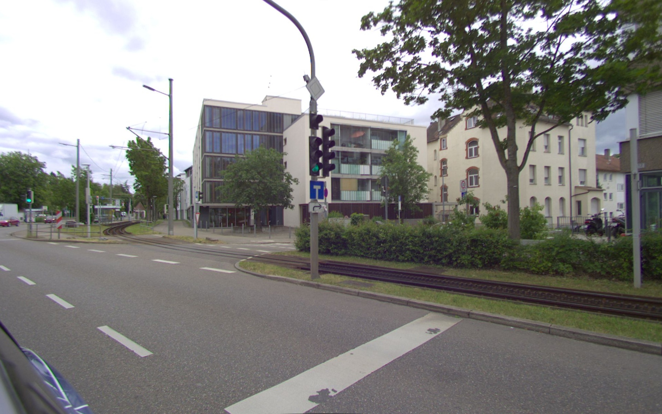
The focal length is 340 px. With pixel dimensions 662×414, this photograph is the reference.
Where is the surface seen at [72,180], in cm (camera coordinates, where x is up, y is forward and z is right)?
(283, 4040, -2977)

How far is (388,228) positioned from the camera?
11223 mm

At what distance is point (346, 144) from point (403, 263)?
92.4ft

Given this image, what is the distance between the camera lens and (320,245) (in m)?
13.0

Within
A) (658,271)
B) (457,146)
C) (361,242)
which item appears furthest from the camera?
(457,146)

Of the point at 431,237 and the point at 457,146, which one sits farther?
the point at 457,146

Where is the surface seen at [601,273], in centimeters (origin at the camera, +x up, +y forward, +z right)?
(-147, 769, 616)

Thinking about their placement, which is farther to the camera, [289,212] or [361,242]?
[289,212]

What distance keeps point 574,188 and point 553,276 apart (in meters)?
39.4

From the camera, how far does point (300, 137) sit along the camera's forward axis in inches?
1377

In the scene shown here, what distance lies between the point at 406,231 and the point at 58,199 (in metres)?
46.1

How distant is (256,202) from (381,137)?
1804 cm

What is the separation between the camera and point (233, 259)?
11819 millimetres

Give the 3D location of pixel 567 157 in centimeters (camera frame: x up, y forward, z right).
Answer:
(535, 3919, 2750)

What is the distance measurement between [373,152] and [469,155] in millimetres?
13679

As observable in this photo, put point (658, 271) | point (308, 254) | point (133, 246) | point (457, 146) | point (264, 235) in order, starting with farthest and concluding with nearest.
point (457, 146), point (264, 235), point (133, 246), point (308, 254), point (658, 271)

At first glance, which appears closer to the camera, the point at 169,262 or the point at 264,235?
the point at 169,262

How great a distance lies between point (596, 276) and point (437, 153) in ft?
135

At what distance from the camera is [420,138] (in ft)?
129

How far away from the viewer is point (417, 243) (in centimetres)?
1042

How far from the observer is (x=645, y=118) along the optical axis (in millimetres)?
14284

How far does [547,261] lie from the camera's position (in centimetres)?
817

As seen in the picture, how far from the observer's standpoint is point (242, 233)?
26000 millimetres
